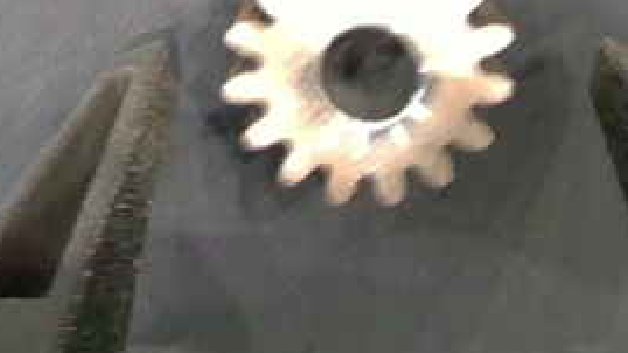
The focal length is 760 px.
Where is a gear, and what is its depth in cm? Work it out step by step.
Location: (372, 3)
Edges: (250, 65), (482, 65)
Size in pixels = 482 - 250 = 232 px
Actual size ~ 3.4 cm
Distance from the camera = focal length * actual size / size in pixels = 760 * 3.4 / 232 = 11.1 cm
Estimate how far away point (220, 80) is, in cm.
13.6
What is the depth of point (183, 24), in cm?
13.3
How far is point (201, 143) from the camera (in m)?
0.141
